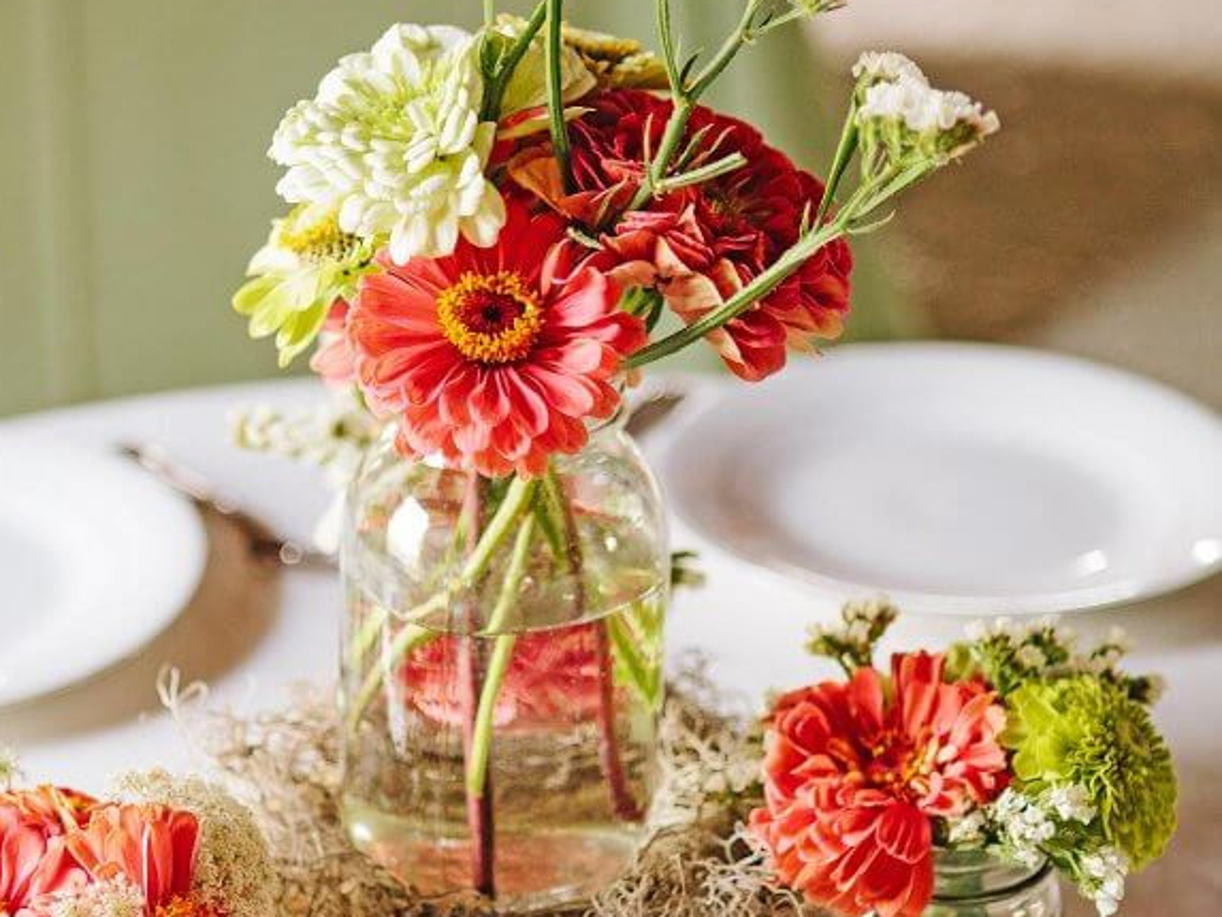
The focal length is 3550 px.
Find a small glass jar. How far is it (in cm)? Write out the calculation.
Position in the image: (502, 672)
Endpoints: (493, 896), (510, 478)
Size in the image = sqrt((510 - 493)^2 + (896 - 478)^2) = 418 px
Actual size: about 12.7 cm
Depth = focal length * actual size / size in the image = 3550 * 12.7 / 418 = 107.9 cm
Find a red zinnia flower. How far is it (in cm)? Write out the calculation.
Position in the image: (696, 222)
Endpoints: (572, 126), (841, 329)
Size in the image = sqrt((841 - 572)^2 + (329 - 126)^2) = 337 px
Actual size: about 9.4 cm
Depth = focal length * actual size / size in the image = 3550 * 9.4 / 337 = 99.0 cm
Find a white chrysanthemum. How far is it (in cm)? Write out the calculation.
Position in the image: (397, 146)
Endpoints: (395, 24), (399, 263)
Size in the image = sqrt((399 - 395)^2 + (263 - 24)^2) = 239 px
Actual size: about 6.5 cm
Depth = focal length * actual size / size in the image = 3550 * 6.5 / 239 = 96.5 cm
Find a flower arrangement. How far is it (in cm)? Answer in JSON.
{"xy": [576, 242], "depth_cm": 98.8}
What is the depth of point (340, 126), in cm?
96.5
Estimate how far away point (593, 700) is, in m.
1.088
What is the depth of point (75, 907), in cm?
95.5
